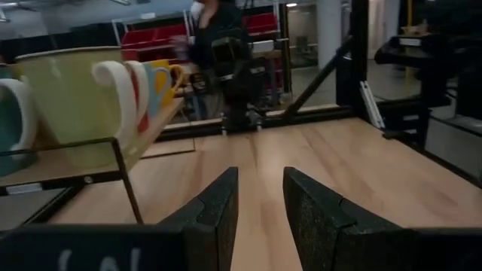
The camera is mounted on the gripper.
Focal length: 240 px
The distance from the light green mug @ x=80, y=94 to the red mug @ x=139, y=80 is 86 millimeters.
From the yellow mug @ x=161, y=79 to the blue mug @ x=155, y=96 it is 41 millimeters.
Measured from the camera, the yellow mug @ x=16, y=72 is 294 millimeters away.
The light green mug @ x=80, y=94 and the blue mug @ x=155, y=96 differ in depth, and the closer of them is the light green mug.
